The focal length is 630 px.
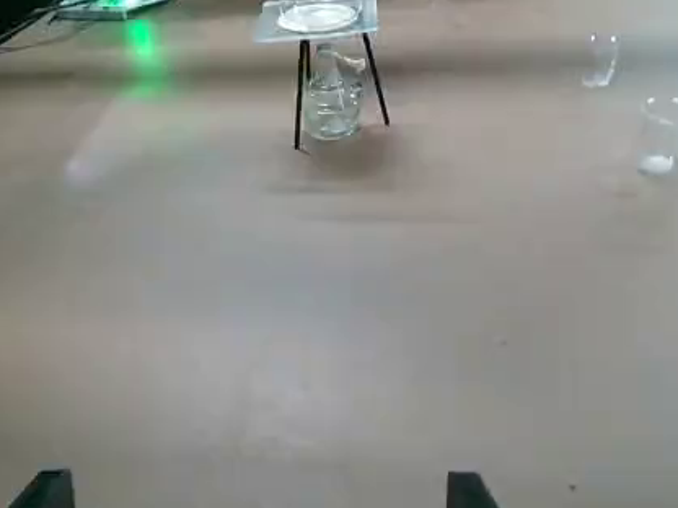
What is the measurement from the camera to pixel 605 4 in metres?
0.983

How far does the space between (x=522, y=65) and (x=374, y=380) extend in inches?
21.66

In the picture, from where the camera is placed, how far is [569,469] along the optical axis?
383 millimetres

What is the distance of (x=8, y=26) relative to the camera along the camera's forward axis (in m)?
1.094

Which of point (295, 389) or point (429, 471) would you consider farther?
point (295, 389)

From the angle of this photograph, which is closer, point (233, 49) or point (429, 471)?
point (429, 471)

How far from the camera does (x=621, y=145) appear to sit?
66.3 centimetres

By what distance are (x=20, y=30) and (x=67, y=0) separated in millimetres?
103

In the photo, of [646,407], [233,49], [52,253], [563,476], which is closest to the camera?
[563,476]

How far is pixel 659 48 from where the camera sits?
84.0cm

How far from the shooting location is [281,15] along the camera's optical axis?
662 millimetres

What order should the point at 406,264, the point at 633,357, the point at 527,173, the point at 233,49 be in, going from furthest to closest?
the point at 233,49
the point at 527,173
the point at 406,264
the point at 633,357

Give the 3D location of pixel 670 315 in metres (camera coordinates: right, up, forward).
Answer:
(0.242, -0.045, 0.475)

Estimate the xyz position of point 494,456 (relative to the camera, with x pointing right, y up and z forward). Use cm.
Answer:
(9.5, -12.5, 39.3)

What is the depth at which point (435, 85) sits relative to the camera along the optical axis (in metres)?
0.806

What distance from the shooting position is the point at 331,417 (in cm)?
42.3

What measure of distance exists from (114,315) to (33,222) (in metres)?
0.192

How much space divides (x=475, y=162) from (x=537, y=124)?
10.5 centimetres

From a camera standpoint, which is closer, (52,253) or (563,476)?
(563,476)

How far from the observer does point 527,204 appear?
1.948 feet

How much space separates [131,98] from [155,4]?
41.5 cm

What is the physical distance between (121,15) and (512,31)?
68.2 centimetres

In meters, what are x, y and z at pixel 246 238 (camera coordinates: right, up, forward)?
(-0.086, 0.014, 0.583)
